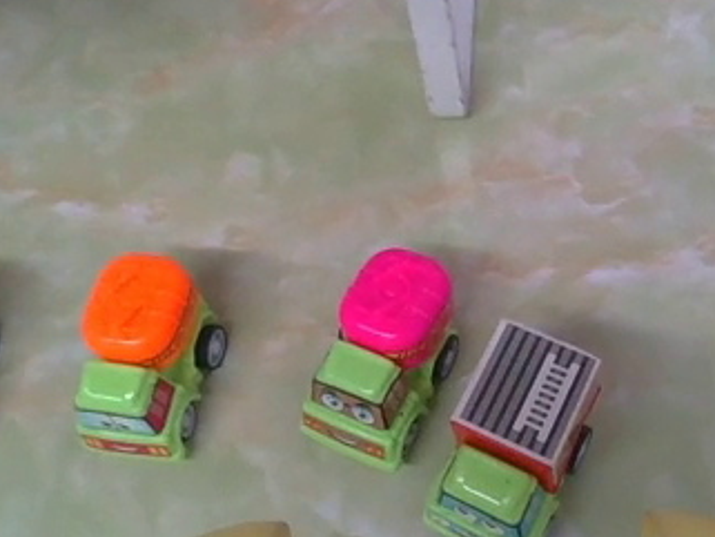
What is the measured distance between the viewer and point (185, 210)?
290 mm

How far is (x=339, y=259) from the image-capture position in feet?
0.884

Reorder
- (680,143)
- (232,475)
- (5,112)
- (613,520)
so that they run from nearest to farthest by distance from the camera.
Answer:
(613,520), (232,475), (680,143), (5,112)

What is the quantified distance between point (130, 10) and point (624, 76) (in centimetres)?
19.1

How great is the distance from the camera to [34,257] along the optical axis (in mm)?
293

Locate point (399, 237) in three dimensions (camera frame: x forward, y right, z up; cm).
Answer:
(26.9, 1.4, 1.0)

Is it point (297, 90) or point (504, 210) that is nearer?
point (504, 210)

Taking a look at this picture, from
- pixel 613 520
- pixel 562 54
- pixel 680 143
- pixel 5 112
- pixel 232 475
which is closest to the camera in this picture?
pixel 613 520

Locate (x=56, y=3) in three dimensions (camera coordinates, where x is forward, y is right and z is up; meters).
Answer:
(0.352, -0.119, 0.106)

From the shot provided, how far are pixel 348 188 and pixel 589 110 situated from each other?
8.3cm

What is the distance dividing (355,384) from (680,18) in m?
0.176

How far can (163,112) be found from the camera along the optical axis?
0.312 metres

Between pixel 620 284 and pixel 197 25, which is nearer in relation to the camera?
pixel 620 284

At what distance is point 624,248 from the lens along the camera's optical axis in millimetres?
252

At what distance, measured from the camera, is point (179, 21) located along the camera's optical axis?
0.333 m

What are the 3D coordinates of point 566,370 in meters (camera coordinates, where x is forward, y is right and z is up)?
(0.200, 0.049, -0.024)

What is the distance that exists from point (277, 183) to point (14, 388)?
100 mm

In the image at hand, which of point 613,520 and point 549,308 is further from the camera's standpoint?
point 549,308

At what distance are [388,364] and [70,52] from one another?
0.198 m

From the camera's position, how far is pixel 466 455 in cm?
20.3

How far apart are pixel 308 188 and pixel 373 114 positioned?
3.5 cm

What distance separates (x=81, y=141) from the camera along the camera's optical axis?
313 mm

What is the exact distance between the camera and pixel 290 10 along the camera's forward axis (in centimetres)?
32.6
